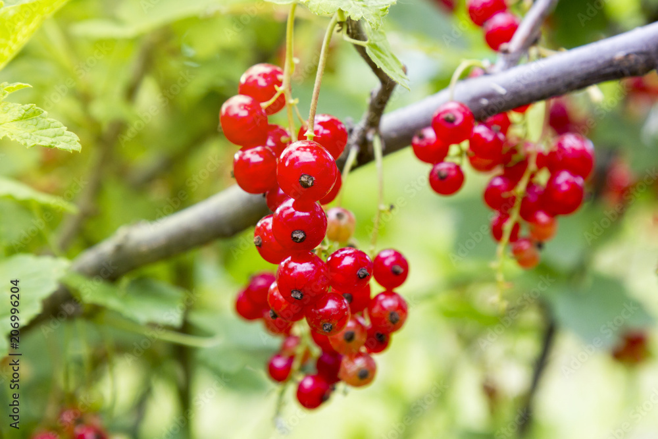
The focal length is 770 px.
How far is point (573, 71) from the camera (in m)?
0.135
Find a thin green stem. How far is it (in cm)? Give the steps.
Position in the image: (319, 76)
Endpoints: (307, 137), (333, 14)
Size in pixels = √((333 - 307)² + (137 - 14)²) = 126 px
Physical size ≈ 1.9 cm
Distance from the camera = focal length × physical size / size in pixels = 770 × 1.9 / 126 = 11.6 cm
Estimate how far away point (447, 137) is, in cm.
13.5
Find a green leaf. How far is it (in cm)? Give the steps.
Position in the image: (133, 298)
Endpoints: (62, 281), (183, 310)
Size in pixels = √((183 - 62)² + (310 - 281)²) = 124 px
Physical size ≈ 2.7 cm
Distance from the camera = focal length × physical size / size in pixels = 770 × 2.7 / 124 = 16.8 cm
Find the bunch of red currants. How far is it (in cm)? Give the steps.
Position in the image: (309, 249)
Endpoints: (256, 64), (349, 383)
Size in pixels = √((349 - 256)² + (383 - 64)²) = 332 px
Physical size ≈ 5.4 cm
Distance from the camera = focal length × physical size / size in pixels = 770 × 5.4 / 332 = 12.5 cm
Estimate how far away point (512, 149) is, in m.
0.153
